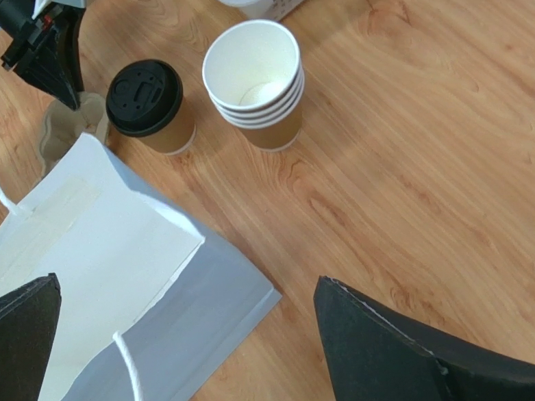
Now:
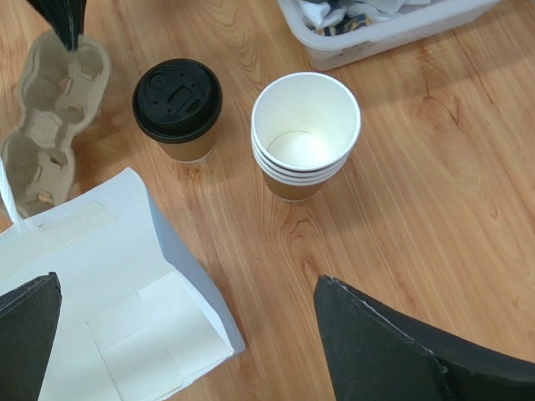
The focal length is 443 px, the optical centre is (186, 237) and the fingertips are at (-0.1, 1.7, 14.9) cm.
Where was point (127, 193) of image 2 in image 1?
[95, 161]
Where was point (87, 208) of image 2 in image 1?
[68, 183]
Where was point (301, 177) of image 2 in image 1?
[269, 114]
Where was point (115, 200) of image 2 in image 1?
[89, 170]
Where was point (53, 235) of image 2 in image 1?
[52, 218]
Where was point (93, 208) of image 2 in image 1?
[73, 182]
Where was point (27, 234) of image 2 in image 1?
[27, 220]
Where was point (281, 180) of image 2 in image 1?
[254, 126]
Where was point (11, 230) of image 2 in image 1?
[11, 218]
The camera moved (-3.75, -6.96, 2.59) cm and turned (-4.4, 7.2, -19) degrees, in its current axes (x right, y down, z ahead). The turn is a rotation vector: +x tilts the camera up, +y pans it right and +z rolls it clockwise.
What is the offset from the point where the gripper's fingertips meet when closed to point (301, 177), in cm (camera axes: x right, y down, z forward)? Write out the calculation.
Same point in image 1: (269, 114)
Lens distortion: small
With the camera's turn undone = (269, 114) rotated by (4.4, -7.2, 19) degrees = (255, 105)
Shift in y = 105 - 177 = -72 px
Pixels from centre = 105 - 237 = -132 px
Depth = (focal length * move down - pixels from centre * move ahead) / shift = (443 * (-6.96) - (-132) * 2.59) / (-72) = (-3083.28 - (-341.88)) / (-72) = -2741.4 / (-72) = 38.1 cm
Right of the camera = (x - centre x) * depth / focal length = (301 - 186) * 38.1 / 443 = 9.9 cm
Down from the camera = (y - centre y) * depth / focal length = (177 - 237) * 38.1 / 443 = -5.2 cm
Offset = (right, down, depth) - fingertips = (9.9, -5.2, 38.1) - (-0.1, 1.7, 14.9) = (10.0, -6.9, 23.2) cm
Between the fingers? no
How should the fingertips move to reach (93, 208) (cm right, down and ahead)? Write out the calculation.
Same point in image 1: (73, 182)
Lens distortion: small
With the camera's turn undone = (73, 182) rotated by (4.4, -7.2, 19) degrees = (42, 99)
Shift in y = 99 - 208 = -109 px
Pixels from centre = 99 - 237 = -138 px
Depth = (focal length * move down - pixels from centre * move ahead) / shift = (443 * (-6.96) - (-138) * 2.59) / (-109) = (-3083.28 - (-357.42)) / (-109) = -2725.86 / (-109) = 25.0 cm
Right of the camera = (x - centre x) * depth / focal length = (93 - 186) * 25.0 / 443 = -5.2 cm
Down from the camera = (y - centre y) * depth / focal length = (208 - 237) * 25.0 / 443 = -1.6 cm
Offset = (right, down, depth) - fingertips = (-5.2, -1.6, 25.0) - (-0.1, 1.7, 14.9) = (-5.1, -3.3, 10.1) cm
Between the fingers? no
